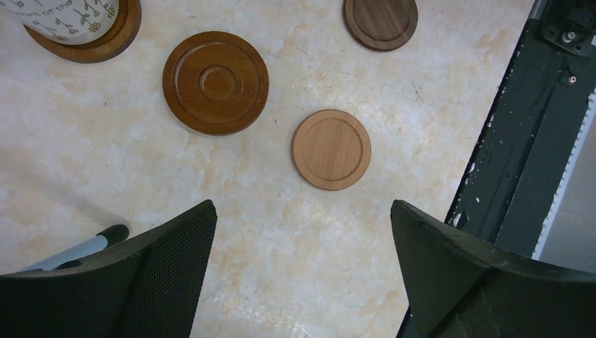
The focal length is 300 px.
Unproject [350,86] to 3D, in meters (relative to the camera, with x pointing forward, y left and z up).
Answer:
(0.348, -0.054, 0.095)

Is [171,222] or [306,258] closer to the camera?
[171,222]

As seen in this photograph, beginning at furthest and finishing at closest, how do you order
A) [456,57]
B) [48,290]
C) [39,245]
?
[456,57] > [39,245] > [48,290]

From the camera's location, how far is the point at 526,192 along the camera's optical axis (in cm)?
37.0

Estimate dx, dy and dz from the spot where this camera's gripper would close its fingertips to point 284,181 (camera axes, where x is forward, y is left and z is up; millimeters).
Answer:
(187, 20, 6)

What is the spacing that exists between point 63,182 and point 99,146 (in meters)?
0.050

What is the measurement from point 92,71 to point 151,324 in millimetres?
320

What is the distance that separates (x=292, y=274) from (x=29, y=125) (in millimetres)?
309

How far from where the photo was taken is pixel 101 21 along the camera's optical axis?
0.929 feet

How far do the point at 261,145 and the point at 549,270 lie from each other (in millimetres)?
290

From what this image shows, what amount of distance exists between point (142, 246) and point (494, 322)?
9.4cm

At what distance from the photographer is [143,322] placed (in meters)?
0.081

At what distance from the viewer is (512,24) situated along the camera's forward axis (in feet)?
1.243

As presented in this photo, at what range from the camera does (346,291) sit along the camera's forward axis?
34.3 cm

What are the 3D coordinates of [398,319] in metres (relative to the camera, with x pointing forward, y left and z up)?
(0.351, -0.112, -0.175)

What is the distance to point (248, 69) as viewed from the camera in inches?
12.81

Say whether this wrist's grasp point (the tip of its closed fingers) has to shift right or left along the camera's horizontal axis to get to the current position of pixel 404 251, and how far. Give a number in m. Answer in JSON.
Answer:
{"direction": "right", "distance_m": 0.043}

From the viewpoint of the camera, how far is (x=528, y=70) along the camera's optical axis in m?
0.378

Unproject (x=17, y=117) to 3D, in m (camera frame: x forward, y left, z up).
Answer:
(0.300, 0.285, 0.052)

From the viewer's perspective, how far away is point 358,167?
13.43 inches

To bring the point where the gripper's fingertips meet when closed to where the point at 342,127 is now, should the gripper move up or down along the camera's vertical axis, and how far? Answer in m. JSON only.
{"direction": "up", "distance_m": 0.065}

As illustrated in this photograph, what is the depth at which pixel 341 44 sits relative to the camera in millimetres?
348

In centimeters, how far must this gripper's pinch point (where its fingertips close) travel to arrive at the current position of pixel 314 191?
19.2

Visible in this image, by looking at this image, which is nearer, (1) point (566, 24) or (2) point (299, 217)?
(2) point (299, 217)

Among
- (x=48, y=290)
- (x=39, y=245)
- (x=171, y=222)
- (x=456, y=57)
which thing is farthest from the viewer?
(x=456, y=57)

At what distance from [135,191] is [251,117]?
0.144 m

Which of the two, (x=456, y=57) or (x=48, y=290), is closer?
(x=48, y=290)
